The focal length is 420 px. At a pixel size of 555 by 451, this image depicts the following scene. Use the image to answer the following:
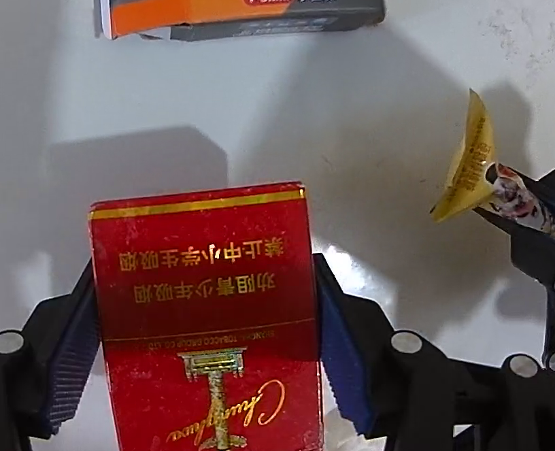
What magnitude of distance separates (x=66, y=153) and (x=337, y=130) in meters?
0.117

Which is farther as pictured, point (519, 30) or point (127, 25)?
point (519, 30)

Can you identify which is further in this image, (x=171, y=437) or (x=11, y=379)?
(x=171, y=437)

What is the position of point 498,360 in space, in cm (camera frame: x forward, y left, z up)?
(24.5, -15.2, -9.6)

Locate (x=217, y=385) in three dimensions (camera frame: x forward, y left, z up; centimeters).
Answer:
(9.9, 1.4, -4.0)

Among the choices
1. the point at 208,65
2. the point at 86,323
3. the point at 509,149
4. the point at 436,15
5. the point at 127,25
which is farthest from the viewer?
the point at 509,149

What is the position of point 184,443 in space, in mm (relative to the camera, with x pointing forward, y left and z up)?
(97, 21, -58)

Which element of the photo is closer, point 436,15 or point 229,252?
point 229,252

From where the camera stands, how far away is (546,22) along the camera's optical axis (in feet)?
0.686

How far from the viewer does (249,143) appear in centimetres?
17.2

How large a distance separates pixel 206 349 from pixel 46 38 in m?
0.138

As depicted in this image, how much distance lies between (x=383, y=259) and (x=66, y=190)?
149 mm

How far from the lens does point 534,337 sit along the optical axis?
25.4 cm

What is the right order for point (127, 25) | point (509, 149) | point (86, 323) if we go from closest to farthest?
point (86, 323) → point (127, 25) → point (509, 149)

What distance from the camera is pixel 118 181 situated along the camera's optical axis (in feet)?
0.527

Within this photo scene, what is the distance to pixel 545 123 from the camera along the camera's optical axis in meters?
0.219

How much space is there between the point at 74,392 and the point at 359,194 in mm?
146

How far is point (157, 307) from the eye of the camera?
9.7 centimetres

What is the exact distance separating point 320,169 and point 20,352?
14.2 centimetres

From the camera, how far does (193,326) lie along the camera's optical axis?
9.8 centimetres

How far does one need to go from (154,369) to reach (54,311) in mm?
28

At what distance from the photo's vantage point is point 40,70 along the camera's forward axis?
0.467ft

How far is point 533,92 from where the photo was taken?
212 mm
